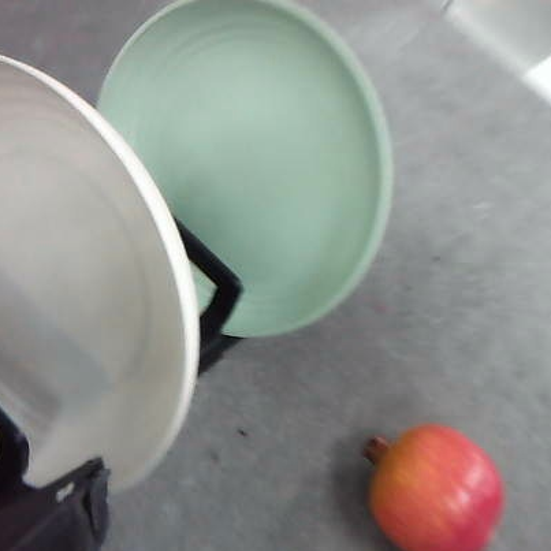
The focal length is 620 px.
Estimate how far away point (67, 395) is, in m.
0.330
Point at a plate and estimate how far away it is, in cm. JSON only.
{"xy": [36, 249], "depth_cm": 30.7}
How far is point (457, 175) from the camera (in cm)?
63.7
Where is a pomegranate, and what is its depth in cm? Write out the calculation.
Location: (436, 495)
Edges: (372, 512), (500, 478)
Apparent size = sqrt((500 - 372)^2 + (512 - 478)^2) = 132 px
Real size ≈ 8.1 cm
Depth = focal length * real size / apparent size = 620 * 8.1 / 132 = 38.0 cm
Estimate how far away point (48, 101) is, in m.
0.257
